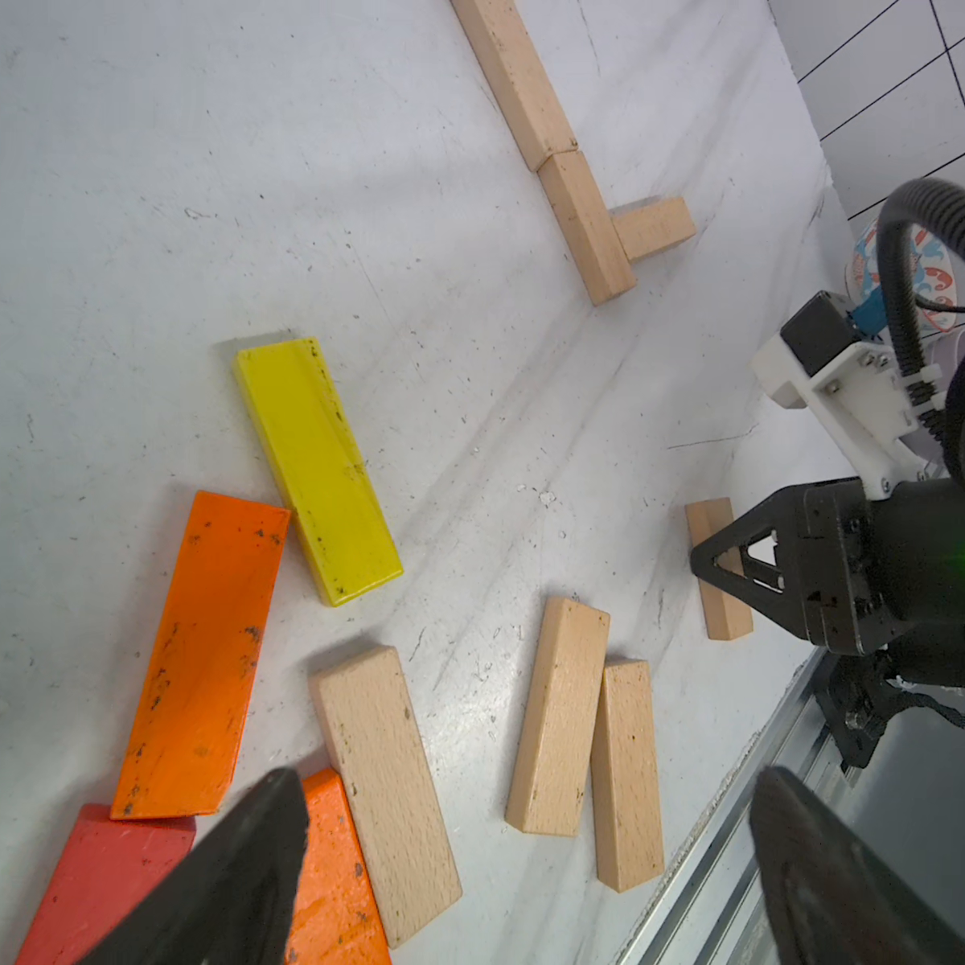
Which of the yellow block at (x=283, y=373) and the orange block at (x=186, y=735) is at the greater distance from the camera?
The yellow block lies farther out.
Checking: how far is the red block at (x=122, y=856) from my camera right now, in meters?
0.147 meters from the camera.
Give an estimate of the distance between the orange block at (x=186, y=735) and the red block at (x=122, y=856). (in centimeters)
3.0 centimeters or so.
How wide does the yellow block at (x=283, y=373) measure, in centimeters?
Best guess: 3.0 centimeters.
